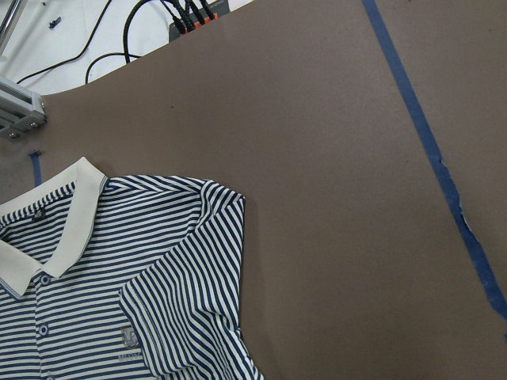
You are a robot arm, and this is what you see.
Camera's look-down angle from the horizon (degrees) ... 67
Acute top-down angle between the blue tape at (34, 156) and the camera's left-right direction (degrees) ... 72
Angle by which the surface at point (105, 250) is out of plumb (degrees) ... 87
